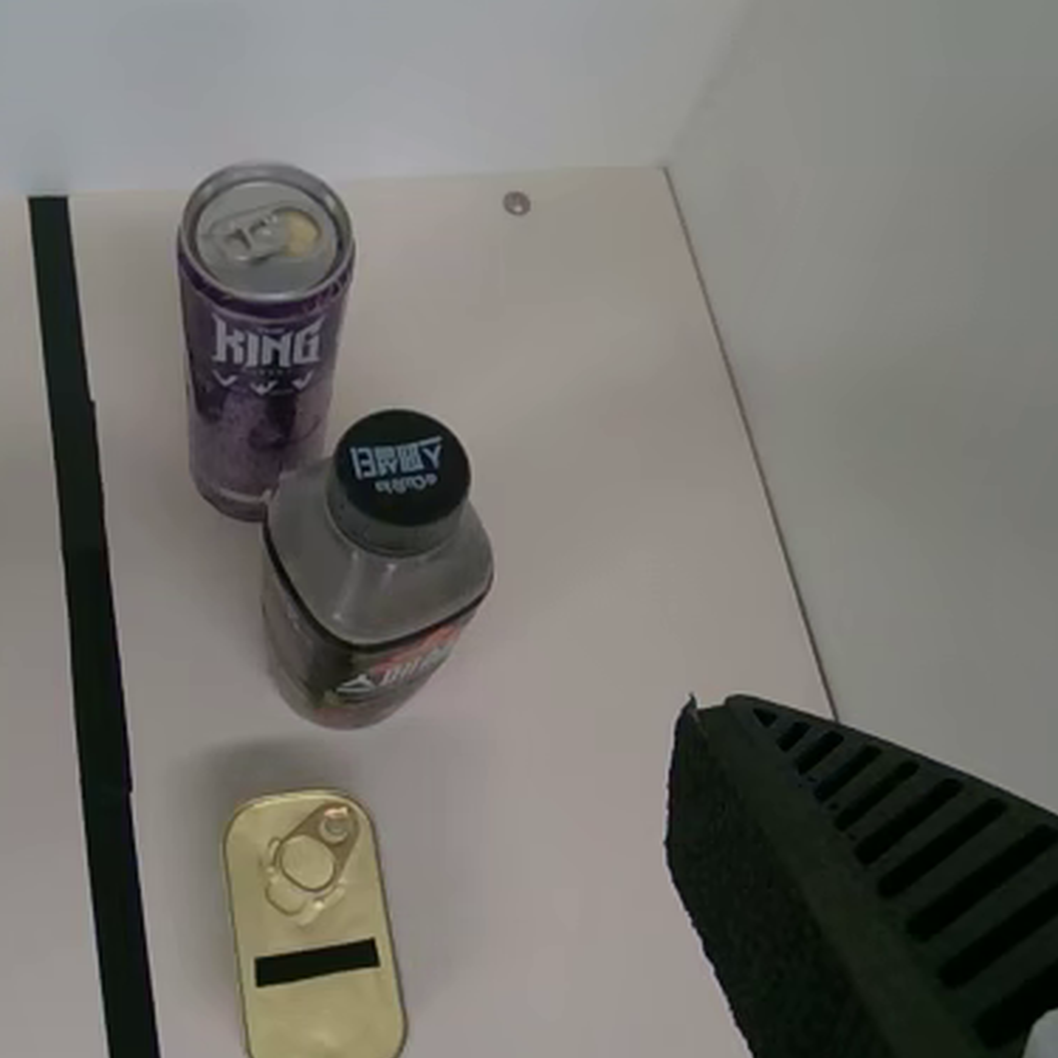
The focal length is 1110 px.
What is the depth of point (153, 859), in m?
0.430
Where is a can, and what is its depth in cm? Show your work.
Pixel: (266, 246)
Edges: (187, 341), (337, 341)
Span in pixels = 337 - 187 = 150 px
Real span: about 5.0 cm
Depth = focal length * real span / span in pixels = 1110 * 5.0 / 150 = 37.0 cm
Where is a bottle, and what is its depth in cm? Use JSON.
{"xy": [379, 562], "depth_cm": 32.7}
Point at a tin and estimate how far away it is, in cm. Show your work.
Pixel: (303, 867)
Edges: (238, 950), (389, 929)
Span in pixels = sqrt((389 - 238)^2 + (950 - 929)^2) = 152 px
Real span: about 5.3 cm
Depth = focal length * real span / span in pixels = 1110 * 5.3 / 152 = 38.7 cm
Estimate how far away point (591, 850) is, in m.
0.452
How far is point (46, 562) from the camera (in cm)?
46.5
